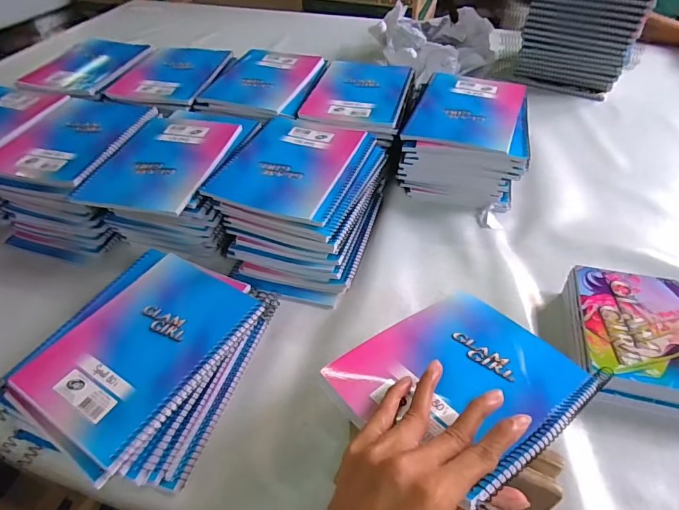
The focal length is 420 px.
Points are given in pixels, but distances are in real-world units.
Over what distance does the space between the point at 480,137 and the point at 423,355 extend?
0.35m

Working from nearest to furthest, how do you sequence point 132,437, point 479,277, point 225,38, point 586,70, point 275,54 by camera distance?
point 132,437 < point 479,277 < point 275,54 < point 586,70 < point 225,38

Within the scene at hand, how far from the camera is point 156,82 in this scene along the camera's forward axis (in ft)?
2.34

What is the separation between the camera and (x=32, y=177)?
21.30 inches

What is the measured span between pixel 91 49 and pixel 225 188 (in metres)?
0.55

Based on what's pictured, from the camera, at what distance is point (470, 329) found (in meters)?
0.39

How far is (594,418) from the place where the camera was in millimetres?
421

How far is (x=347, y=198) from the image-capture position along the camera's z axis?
0.52 meters

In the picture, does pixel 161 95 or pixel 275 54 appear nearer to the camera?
pixel 161 95

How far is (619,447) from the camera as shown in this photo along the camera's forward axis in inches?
15.70

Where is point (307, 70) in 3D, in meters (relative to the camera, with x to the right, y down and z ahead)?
(-0.056, -0.326, 0.735)

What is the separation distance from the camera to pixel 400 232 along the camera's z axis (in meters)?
0.60

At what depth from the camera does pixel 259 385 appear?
44.8 cm

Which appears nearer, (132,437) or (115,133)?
(132,437)

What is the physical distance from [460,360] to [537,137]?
0.56 meters

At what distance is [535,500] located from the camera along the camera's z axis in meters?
0.30

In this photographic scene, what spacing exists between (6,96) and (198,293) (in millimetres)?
549

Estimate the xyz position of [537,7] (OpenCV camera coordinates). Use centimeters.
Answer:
(39.7, -49.6, 83.3)

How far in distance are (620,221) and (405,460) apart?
0.56 m

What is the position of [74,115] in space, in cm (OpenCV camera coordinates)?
(-41.4, -21.9, 65.0)

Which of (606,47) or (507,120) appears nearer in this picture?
(507,120)

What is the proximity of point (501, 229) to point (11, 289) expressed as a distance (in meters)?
0.71

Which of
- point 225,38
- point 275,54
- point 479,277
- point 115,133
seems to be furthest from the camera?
point 225,38
